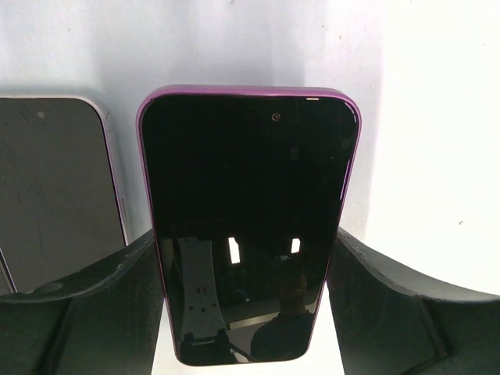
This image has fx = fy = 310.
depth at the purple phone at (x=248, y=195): 0.114 m
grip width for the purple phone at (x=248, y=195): 0.071 m
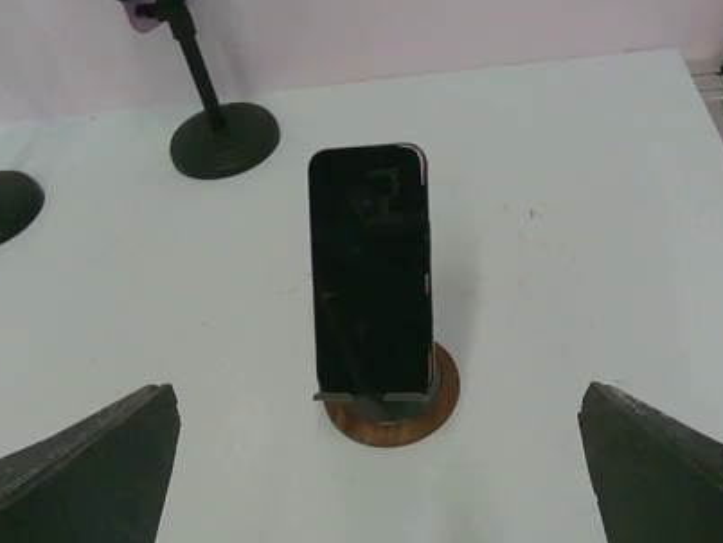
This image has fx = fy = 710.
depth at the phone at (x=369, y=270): 0.410 m
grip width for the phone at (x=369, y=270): 0.069 m
